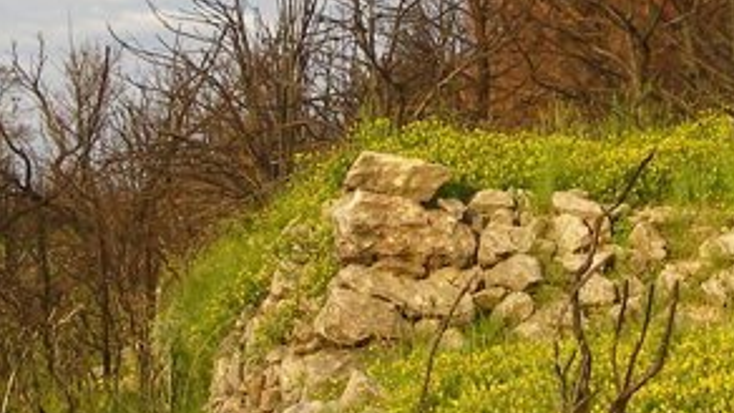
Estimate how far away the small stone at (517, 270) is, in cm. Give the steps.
Endpoints: (486, 287), (539, 262)
Physical size ≈ 36.1 cm
Apparent size = √((539 - 486)² + (287 - 262)²) = 59 px
Focal length ≈ 1430 px
Depth = focal length × physical size / apparent size = 1430 × 36.1 / 59 = 875.0 cm
